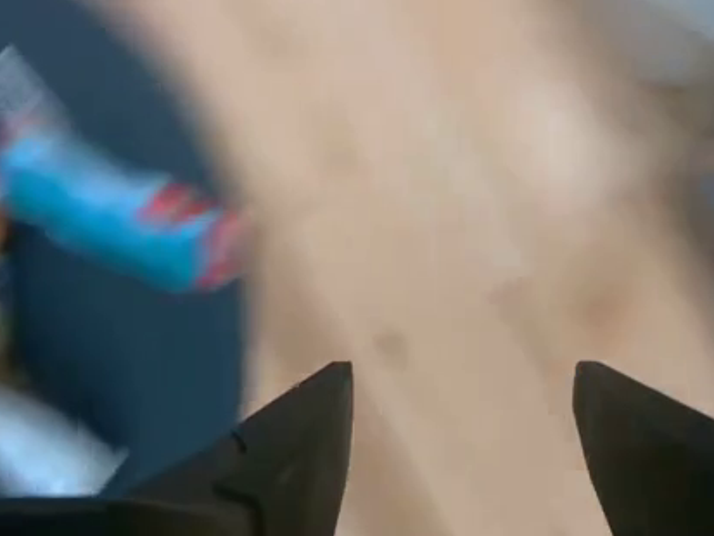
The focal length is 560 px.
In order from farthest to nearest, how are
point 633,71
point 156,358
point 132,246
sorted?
point 156,358, point 132,246, point 633,71

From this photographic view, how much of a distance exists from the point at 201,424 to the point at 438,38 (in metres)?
0.21

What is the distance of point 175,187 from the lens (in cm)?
27.6

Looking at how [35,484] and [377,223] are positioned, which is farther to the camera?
[35,484]

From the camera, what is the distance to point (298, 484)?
0.07m

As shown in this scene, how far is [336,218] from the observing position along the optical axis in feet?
0.85

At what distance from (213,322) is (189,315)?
13mm

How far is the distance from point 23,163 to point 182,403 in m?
0.13

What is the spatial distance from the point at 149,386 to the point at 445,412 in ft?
0.48

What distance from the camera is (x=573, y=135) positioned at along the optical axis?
0.757ft

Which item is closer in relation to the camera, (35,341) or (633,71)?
(633,71)

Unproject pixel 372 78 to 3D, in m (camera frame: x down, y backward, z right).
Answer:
(-0.084, -0.252, 0.008)

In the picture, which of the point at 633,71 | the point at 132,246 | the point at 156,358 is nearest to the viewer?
the point at 633,71

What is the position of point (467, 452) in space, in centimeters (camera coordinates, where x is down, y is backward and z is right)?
(8.3, -24.7, 5.0)

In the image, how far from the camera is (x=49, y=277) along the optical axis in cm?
29.4

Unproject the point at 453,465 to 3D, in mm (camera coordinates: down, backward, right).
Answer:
(90, -248, 44)

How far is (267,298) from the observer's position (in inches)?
10.55

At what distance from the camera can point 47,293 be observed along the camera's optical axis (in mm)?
295

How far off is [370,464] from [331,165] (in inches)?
5.47

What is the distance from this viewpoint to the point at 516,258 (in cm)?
23.8

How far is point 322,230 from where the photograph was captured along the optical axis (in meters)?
0.26

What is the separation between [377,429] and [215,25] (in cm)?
20.2

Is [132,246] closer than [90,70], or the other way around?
[132,246]
